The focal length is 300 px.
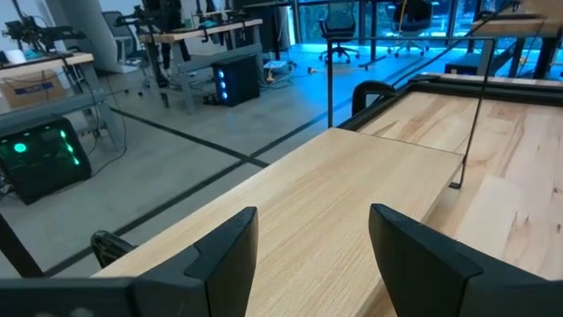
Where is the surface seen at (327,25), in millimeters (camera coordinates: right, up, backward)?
(763, 2209, -5076)

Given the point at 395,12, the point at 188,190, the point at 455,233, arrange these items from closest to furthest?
1. the point at 455,233
2. the point at 188,190
3. the point at 395,12

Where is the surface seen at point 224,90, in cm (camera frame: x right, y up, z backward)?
(-67.0, 79.9, -358.3)

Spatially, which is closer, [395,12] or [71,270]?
[71,270]

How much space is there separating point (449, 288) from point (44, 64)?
2898mm

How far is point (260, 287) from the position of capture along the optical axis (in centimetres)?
23.1

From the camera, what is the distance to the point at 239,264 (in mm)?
78

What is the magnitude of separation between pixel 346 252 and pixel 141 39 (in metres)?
3.968

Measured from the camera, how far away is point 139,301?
0.036 meters

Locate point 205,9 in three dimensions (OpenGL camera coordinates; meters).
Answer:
(-0.911, 1.786, -3.674)

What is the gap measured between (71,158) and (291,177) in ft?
8.436

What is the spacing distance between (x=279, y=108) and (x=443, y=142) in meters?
3.012

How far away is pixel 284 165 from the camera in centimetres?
39.7

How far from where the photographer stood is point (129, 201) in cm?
207.0

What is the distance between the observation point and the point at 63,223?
6.313ft

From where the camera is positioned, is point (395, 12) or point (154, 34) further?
point (395, 12)

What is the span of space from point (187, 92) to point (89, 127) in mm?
1088

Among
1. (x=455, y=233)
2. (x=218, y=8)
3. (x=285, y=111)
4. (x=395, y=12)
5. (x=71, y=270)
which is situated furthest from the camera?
(x=395, y=12)

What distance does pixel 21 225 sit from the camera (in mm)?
1936

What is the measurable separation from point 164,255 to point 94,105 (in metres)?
2.916

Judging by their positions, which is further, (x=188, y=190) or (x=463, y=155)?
(x=188, y=190)

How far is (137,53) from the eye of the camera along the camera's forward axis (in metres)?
3.889

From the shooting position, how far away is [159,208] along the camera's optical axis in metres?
1.964
